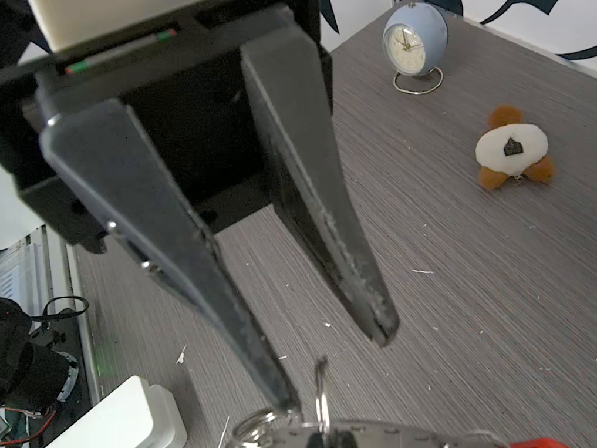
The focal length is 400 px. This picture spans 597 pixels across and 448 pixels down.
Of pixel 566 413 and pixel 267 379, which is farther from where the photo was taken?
pixel 566 413

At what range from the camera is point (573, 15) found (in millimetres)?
493

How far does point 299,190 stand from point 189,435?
1.289 ft

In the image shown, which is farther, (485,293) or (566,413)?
(485,293)

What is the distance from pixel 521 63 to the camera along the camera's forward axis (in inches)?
20.95

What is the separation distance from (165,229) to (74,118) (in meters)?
0.034

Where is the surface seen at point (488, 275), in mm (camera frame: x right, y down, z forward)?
(196, 50, 388)

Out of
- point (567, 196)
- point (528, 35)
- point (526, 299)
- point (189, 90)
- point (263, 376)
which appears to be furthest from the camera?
point (528, 35)

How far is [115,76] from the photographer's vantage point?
0.106 m

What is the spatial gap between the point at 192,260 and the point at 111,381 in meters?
0.476

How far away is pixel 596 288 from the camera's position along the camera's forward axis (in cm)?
34.2

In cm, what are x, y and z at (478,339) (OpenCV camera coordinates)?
(17.2, 10.3, 35.8)

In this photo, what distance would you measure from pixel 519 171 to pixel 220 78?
410 millimetres

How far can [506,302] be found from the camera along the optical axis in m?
0.367

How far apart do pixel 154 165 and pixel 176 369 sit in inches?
16.53

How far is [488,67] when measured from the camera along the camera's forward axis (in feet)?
1.809

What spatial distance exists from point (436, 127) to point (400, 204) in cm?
12.9

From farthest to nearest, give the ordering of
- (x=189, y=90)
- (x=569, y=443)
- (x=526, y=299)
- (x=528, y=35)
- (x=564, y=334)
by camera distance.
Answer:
(x=528, y=35) > (x=526, y=299) > (x=564, y=334) > (x=569, y=443) > (x=189, y=90)

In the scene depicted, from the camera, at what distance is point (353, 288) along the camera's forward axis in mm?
101

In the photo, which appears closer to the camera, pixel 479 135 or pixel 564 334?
pixel 564 334

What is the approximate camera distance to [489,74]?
54.4 cm

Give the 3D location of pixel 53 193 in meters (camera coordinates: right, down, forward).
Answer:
(-0.068, -0.008, 0.119)

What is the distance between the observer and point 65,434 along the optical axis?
0.408 meters
